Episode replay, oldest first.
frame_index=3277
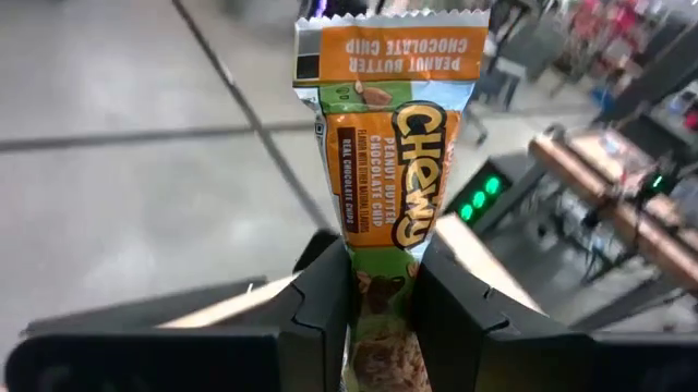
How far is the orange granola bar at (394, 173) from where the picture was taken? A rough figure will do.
Roughly 8 centimeters from the viewpoint.
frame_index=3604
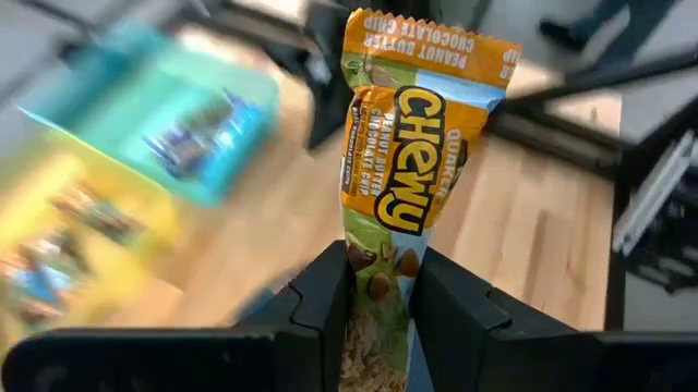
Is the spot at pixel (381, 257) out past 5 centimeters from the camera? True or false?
True
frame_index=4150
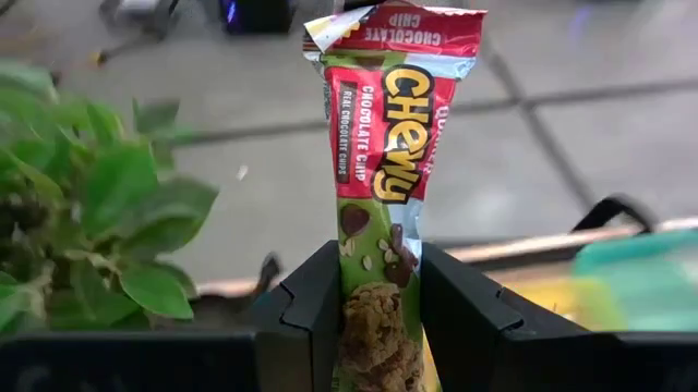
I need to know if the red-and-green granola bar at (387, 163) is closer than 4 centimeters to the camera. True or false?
False
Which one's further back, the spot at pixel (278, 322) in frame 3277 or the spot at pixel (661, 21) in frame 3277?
Probably the spot at pixel (661, 21) in frame 3277.
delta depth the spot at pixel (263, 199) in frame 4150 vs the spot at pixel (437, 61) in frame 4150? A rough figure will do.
Around 162 centimeters, I think.
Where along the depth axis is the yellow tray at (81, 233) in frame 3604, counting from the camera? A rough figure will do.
Roughly 40 centimeters from the viewpoint.
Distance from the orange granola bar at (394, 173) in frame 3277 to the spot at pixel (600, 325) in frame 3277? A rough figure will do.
The distance is about 170 centimeters.
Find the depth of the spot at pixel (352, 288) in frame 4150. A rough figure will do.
9 centimeters from the camera.
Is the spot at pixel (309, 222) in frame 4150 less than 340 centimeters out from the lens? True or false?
True
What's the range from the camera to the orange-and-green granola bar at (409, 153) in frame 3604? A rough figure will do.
Maybe 9 centimeters.
